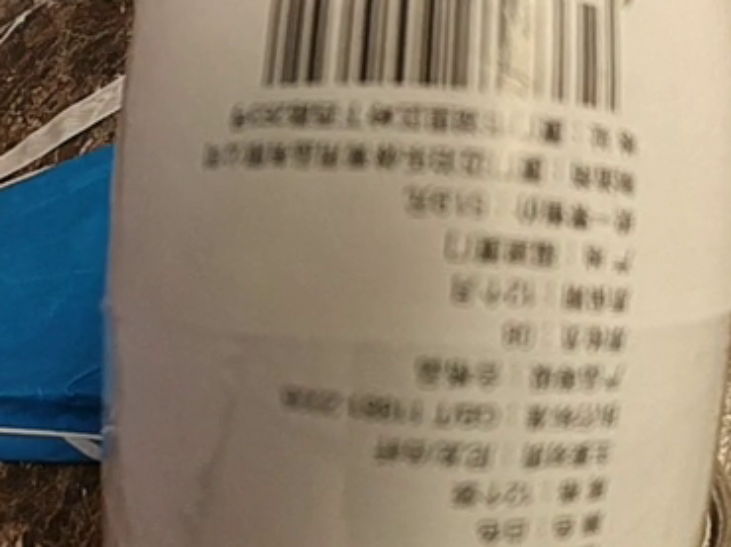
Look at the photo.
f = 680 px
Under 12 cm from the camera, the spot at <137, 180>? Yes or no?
yes
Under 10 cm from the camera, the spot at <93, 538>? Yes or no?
no
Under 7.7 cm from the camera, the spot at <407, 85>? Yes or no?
yes
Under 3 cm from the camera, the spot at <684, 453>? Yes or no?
no
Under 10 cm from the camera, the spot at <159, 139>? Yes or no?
yes
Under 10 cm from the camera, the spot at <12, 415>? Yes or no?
no
